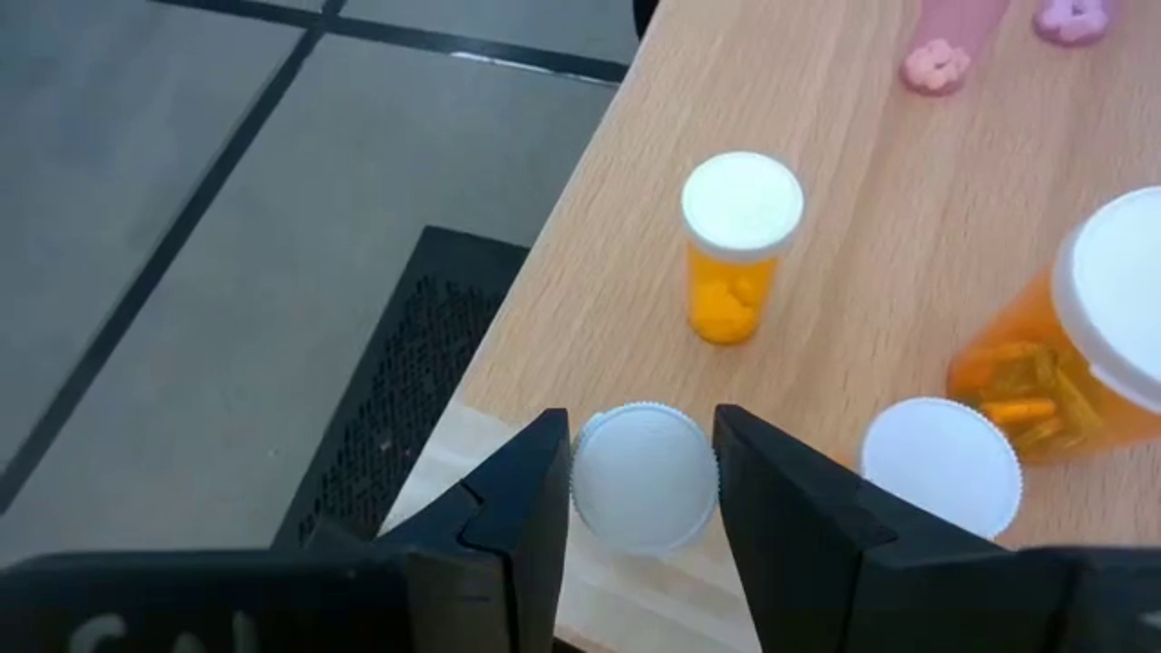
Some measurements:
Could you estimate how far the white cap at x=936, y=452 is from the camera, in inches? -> 4.1 in
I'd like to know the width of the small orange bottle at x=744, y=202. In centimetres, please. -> 2.1 cm
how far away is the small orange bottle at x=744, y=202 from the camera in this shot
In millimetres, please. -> 131 mm
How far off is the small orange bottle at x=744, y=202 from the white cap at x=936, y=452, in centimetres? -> 6.3 cm
